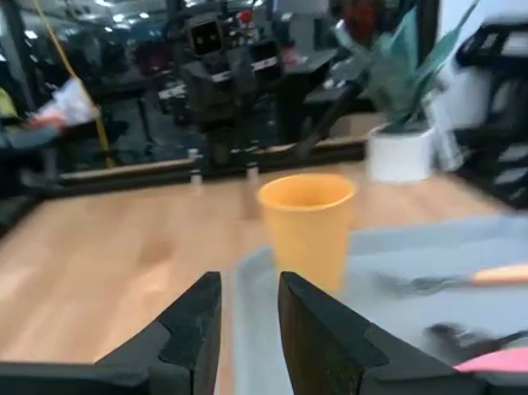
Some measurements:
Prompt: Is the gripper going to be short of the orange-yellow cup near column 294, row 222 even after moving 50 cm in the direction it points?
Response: no

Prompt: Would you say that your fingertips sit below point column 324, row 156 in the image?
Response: yes

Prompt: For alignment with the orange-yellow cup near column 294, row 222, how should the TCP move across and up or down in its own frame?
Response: 58 mm right, then 59 mm down

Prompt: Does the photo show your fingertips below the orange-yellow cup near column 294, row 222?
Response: yes

